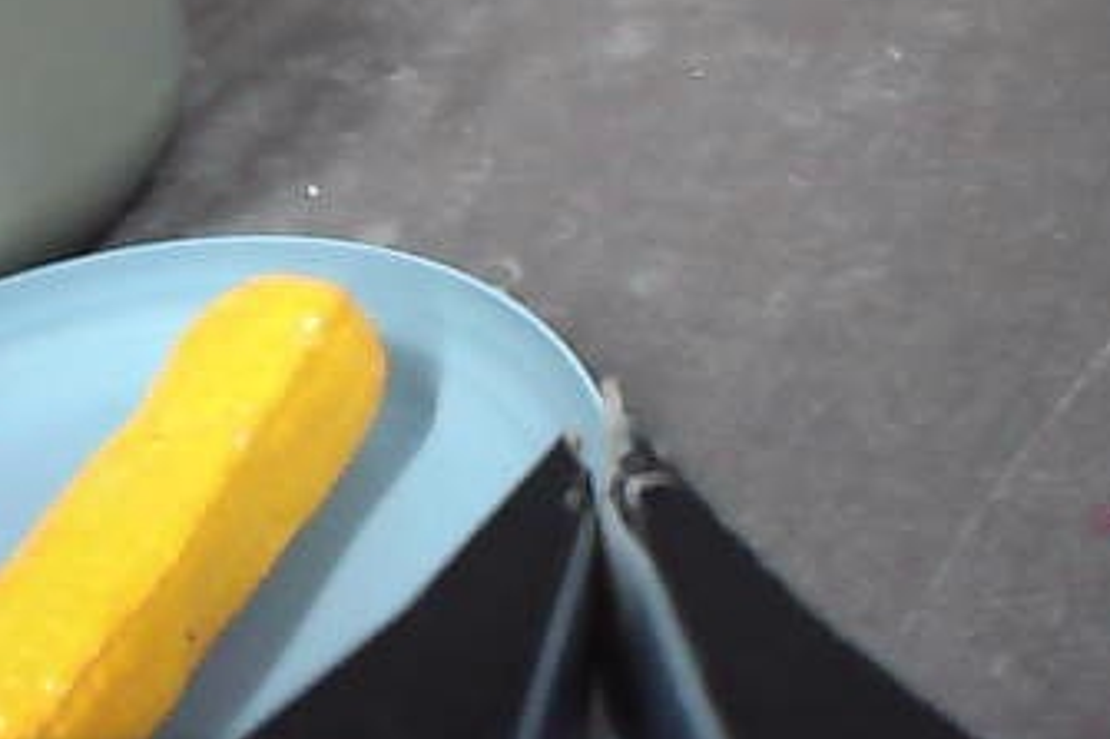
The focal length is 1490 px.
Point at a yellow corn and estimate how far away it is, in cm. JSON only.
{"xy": [71, 651], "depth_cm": 24.1}
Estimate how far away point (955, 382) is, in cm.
33.1
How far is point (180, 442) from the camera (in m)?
0.280
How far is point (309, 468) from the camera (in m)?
0.295
